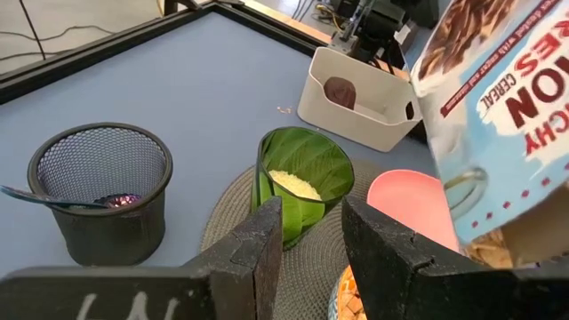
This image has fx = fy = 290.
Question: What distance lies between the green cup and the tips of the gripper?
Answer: Looks like 0.204 m.

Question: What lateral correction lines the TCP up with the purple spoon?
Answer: Should be 0.162 m left.

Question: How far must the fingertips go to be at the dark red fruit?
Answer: I'd put it at 0.406 m.

